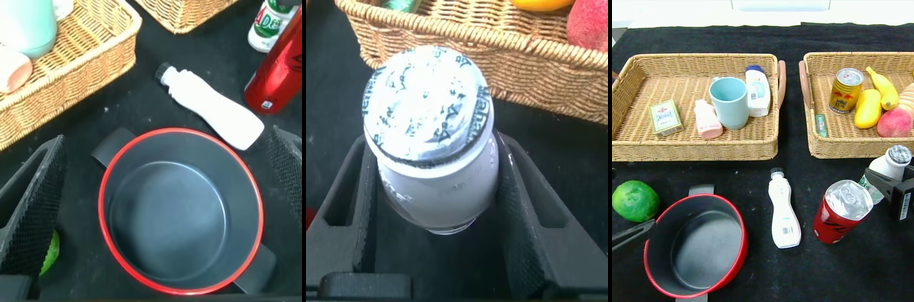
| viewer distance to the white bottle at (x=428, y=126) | 70 mm. |
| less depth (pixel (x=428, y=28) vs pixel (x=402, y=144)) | Pixel (x=402, y=144). |
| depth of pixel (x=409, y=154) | 69 mm. |
